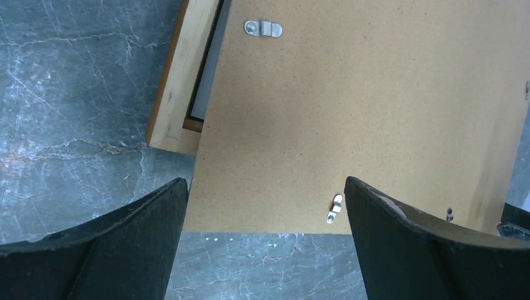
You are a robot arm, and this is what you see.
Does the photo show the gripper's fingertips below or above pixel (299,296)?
above
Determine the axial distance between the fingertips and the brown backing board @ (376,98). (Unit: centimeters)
8.3 cm
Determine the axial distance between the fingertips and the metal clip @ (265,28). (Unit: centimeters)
7.3 cm
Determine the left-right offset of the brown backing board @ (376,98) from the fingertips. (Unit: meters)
right 0.086 m
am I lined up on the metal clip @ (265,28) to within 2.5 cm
no
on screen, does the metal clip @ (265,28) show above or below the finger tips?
above
